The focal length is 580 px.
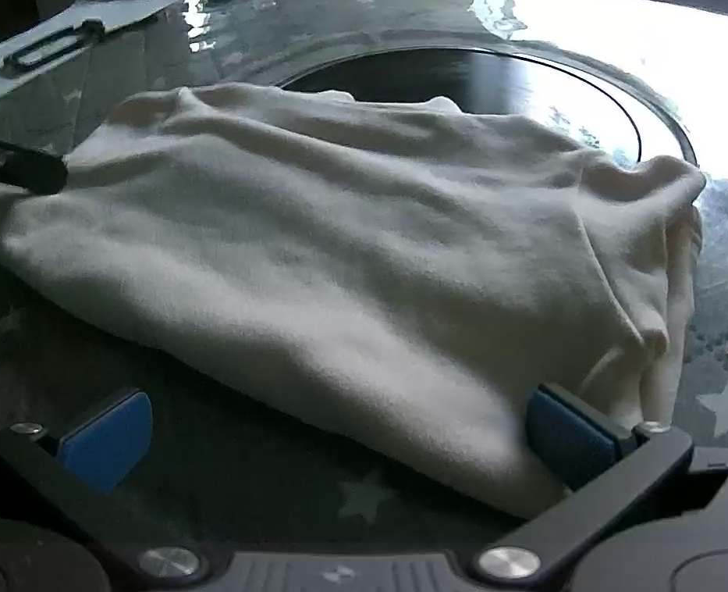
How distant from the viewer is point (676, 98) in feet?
1.04

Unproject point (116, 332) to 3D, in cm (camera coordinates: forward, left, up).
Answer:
(19.4, 8.8, -1.4)

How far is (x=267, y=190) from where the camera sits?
22.1 cm

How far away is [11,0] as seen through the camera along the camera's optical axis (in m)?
2.46

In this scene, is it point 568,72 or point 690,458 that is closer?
point 690,458

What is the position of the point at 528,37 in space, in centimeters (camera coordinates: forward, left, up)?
(40.5, -13.0, 19.8)

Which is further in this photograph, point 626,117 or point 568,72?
point 568,72

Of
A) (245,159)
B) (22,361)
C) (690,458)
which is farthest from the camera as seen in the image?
(245,159)

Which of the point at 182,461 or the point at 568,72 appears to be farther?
the point at 568,72

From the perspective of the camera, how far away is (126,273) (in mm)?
196

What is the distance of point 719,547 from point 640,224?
0.15 metres

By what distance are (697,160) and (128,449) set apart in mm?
288

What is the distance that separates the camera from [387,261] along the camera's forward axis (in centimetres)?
19.3

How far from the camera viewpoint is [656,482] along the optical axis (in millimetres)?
74

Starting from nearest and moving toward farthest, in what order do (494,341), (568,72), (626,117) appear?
1. (494,341)
2. (626,117)
3. (568,72)

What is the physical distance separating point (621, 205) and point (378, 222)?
9.0 centimetres

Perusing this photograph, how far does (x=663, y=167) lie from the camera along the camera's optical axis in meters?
0.20

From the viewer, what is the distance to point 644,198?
0.20 metres

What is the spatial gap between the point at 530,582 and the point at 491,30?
44.1 cm

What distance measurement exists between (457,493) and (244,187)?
0.14 meters

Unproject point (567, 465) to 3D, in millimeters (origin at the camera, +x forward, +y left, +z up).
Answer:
(113, -43, -36)

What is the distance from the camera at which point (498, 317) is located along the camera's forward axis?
16.8cm

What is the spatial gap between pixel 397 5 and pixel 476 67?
0.560ft
